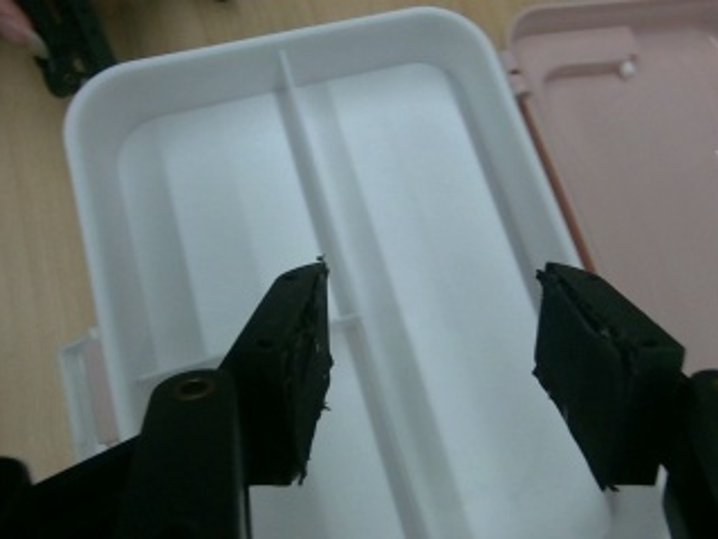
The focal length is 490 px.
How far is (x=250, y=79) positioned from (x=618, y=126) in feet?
0.573

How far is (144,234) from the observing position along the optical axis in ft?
0.639

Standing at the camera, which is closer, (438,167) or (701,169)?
(438,167)

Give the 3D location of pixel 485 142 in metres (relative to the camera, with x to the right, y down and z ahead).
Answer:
(0.055, -0.055, 0.207)

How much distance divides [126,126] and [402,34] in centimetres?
11.7

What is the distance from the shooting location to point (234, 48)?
18.4 cm

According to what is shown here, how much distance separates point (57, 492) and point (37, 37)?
0.877 feet

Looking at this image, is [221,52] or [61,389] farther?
[61,389]

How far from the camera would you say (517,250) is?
0.199 m

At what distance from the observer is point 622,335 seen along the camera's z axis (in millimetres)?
70

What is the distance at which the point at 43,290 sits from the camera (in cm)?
29.3

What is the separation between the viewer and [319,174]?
0.205 metres

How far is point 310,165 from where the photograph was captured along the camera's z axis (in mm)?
206

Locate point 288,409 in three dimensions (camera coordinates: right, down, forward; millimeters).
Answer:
(-10, 21, 74)

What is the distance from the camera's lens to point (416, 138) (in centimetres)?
21.0

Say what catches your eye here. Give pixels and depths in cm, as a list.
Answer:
- tray [99, 102]: 18.4 cm
- lid [707, 169]: 23.1 cm

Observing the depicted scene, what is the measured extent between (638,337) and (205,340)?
6.08 inches

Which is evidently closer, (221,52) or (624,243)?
(221,52)
